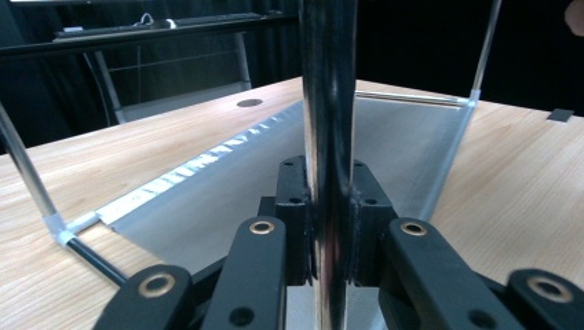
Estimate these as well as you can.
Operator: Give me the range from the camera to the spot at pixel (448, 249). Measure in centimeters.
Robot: 6.4 cm.
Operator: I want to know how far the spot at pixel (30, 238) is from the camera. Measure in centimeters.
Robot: 26.3 cm.
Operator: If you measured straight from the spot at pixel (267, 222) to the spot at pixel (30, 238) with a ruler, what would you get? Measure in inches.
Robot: 11.7 in.
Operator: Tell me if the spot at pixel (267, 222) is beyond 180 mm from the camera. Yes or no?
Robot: No.
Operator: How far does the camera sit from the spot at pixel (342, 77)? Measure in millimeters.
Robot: 62 mm.
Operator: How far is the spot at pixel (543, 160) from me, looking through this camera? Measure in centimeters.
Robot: 31.4 cm.
